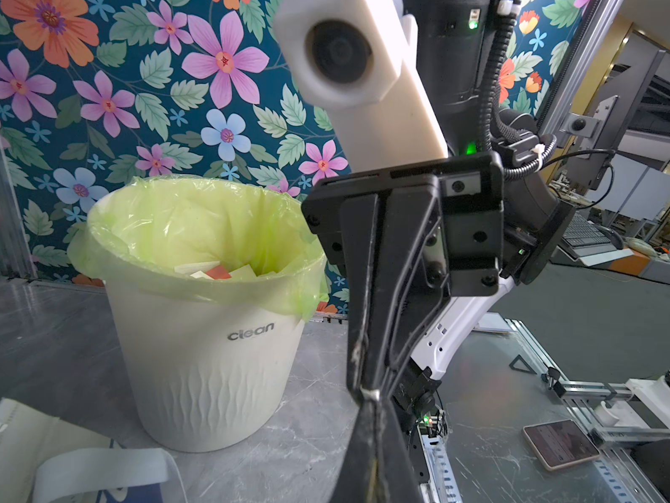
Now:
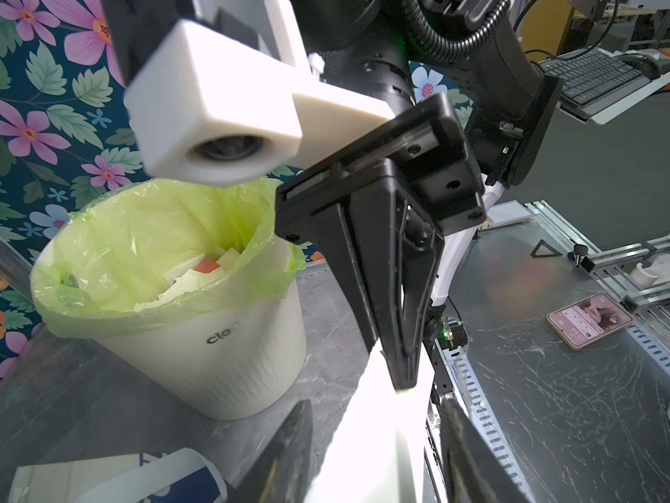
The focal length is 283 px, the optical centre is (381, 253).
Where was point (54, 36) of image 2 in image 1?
[182, 49]
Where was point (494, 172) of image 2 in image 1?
[509, 267]
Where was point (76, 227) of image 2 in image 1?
[135, 190]
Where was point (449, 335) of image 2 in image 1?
[429, 422]
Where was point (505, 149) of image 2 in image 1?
[521, 251]
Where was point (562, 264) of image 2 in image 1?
[536, 383]
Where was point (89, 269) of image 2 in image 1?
[125, 232]
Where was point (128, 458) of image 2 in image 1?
[96, 435]
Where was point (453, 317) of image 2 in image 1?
[436, 403]
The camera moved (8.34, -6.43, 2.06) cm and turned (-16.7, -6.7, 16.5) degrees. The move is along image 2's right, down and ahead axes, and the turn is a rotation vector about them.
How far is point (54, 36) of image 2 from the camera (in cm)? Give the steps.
In image 1: (182, 49)
Lens distortion: small, but non-square pixels can throw off triangulation
Depth by eye: about 40.4 cm
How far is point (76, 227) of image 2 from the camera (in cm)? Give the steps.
In image 1: (135, 190)
Lens distortion: small
With the camera's turn undone = (135, 190) rotated by (16.7, 6.7, -16.5) degrees = (155, 177)
Disparity in x = 155 - 76 = 79 px
Pixels from centre = 155 - 381 = -226 px
Depth = (focal length * move right - pixels from centre * move ahead) / disparity = (283 * 8.34 - (-226) * 2.06) / 79 = (2360.22 - (-465.56)) / 79 = 2825.78 / 79 = 35.8 cm
